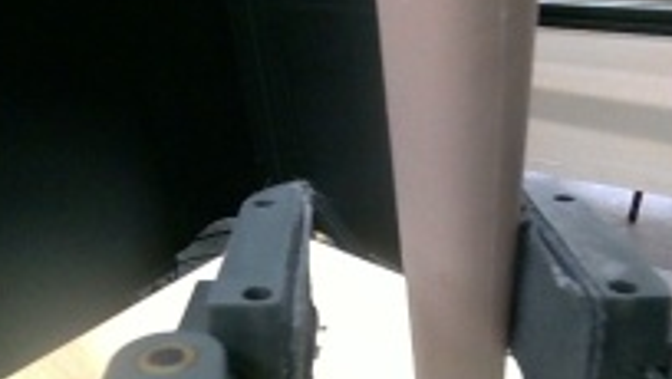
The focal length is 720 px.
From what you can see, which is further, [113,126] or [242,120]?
[242,120]

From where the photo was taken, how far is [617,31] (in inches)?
41.34

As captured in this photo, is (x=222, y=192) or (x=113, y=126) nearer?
(x=113, y=126)

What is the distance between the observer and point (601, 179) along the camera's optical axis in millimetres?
1620

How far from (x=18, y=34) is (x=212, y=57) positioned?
1.598 ft

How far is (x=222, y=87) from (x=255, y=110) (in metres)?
0.149

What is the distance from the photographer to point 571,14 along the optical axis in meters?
1.096

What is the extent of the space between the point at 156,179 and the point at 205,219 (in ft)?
0.639

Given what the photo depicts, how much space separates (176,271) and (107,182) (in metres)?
0.317

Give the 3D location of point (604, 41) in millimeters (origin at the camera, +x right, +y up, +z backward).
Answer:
(563, 310, -1494)

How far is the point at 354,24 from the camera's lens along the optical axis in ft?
4.728

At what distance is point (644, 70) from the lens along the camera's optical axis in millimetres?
1455

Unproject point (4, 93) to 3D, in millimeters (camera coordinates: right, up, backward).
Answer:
(-658, 190, -1430)

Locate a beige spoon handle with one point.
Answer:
(456, 133)

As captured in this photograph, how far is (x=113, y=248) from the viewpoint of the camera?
5.547 feet

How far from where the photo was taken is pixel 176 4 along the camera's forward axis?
5.529ft

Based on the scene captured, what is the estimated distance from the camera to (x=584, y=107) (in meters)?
1.586

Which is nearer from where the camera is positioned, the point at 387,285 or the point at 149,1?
the point at 387,285
